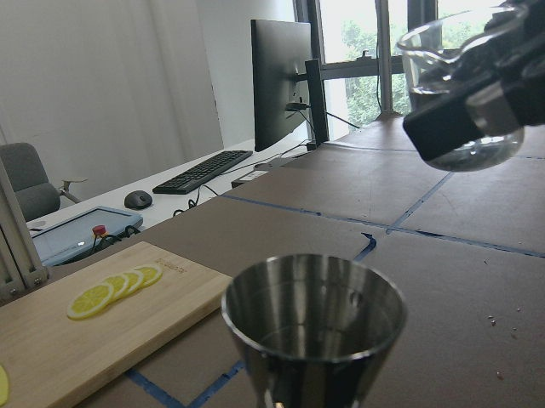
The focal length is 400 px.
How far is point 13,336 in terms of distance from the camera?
1.473 ft

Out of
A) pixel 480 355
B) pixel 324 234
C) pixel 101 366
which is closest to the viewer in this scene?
pixel 480 355

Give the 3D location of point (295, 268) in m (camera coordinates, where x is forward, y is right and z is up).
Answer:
(0.231, 0.013, -0.036)

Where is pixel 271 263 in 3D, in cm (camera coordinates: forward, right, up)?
(22.8, -0.1, -3.3)

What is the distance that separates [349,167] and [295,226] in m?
0.323

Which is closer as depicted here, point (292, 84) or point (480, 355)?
point (480, 355)

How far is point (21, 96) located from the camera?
7.265 feet

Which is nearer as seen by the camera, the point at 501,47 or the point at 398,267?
the point at 501,47

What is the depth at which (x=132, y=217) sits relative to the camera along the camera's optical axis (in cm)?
102.1

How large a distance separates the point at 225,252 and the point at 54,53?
2303 millimetres

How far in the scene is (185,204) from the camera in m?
1.144

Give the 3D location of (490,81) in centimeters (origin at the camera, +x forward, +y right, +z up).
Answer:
(13.3, 7.3, 4.2)

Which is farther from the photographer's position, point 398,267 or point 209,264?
point 209,264

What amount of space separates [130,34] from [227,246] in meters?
2.401

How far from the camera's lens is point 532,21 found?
130 millimetres

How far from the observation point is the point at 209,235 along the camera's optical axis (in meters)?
0.674

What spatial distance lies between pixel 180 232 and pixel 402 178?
1.474 feet

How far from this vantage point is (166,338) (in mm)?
424

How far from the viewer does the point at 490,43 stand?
0.136m

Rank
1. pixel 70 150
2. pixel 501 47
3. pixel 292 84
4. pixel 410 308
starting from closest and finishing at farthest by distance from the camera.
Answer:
pixel 501 47, pixel 410 308, pixel 292 84, pixel 70 150

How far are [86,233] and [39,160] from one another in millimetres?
1504

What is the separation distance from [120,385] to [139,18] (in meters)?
2.574

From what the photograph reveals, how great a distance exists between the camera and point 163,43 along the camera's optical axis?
2.438 meters
